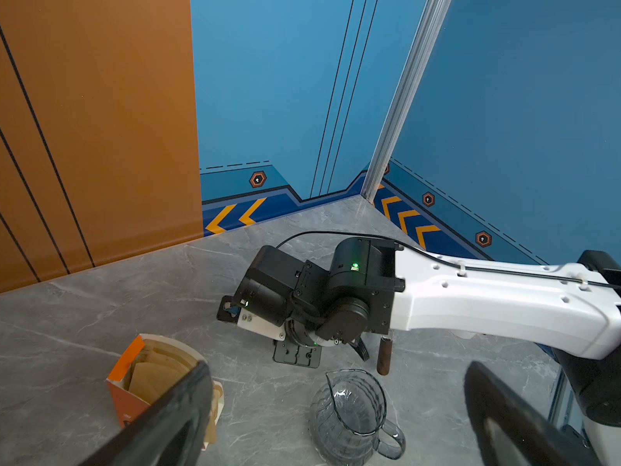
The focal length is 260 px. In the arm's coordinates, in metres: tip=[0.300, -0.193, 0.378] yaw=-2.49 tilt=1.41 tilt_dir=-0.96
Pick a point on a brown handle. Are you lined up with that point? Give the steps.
Brown handle: pixel (386, 343)
Spot straight below the gripper: below the image
Error right in the image: about 0.162 m
Error up in the image: about 0.201 m
Image right, in the arm's axes = (cos(yaw), sin(yaw)) = (cos(-2.49), sin(-2.49)) = (-0.795, -0.606)
Image up, in the arm's axes = (-sin(yaw), cos(yaw)) = (0.606, -0.795)
Move = error right * image right + error up * image up = 0.162 * (-0.795, -0.606) + 0.201 * (0.606, -0.795) = (-0.007, -0.258) m
Target = tip + move = (0.300, -0.193) + (-0.007, -0.258) = (0.293, -0.451) m
Distance to move = sqrt((-0.007)^2 + (-0.258)^2) = 0.258 m
Lined up (within 0.02 m)? 0.258 >= 0.02, so no
